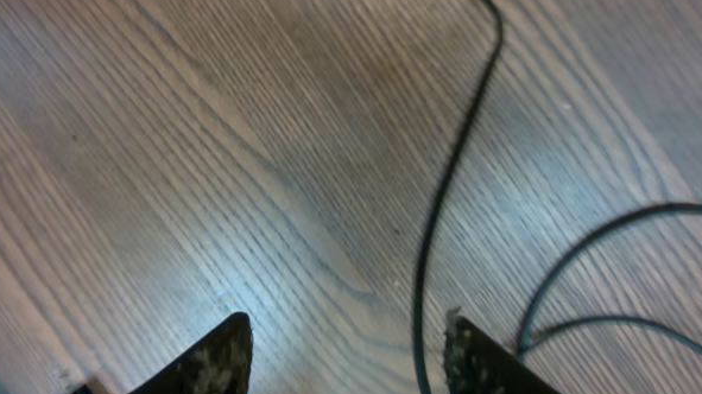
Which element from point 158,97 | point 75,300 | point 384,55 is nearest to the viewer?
point 384,55

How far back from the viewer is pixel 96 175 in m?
0.240

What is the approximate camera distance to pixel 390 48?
20.4 centimetres

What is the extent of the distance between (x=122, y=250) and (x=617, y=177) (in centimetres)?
28.8

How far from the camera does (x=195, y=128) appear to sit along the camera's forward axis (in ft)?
0.741

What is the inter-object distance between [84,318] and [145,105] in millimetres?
149

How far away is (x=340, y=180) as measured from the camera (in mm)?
217

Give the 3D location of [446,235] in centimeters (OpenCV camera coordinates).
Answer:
(5.2, 2.1, 21.2)

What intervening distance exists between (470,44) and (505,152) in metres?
0.059

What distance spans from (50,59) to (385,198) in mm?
222

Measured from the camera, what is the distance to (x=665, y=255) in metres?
0.195

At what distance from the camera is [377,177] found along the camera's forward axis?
213mm

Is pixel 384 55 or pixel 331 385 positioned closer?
pixel 384 55

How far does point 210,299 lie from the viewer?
0.782 ft

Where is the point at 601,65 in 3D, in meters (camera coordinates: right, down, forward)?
(0.124, -0.065, 0.189)

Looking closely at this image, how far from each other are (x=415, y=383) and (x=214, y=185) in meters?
0.166

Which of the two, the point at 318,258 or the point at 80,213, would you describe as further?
the point at 80,213

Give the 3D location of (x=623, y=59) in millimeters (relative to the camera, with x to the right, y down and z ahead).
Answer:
(134, -67, 188)

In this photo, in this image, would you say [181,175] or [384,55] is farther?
[181,175]

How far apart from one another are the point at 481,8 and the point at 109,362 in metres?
0.314

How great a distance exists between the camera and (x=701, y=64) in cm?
18.3

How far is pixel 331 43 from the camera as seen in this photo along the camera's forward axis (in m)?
0.208

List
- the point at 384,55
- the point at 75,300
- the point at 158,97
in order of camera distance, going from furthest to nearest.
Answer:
1. the point at 75,300
2. the point at 158,97
3. the point at 384,55
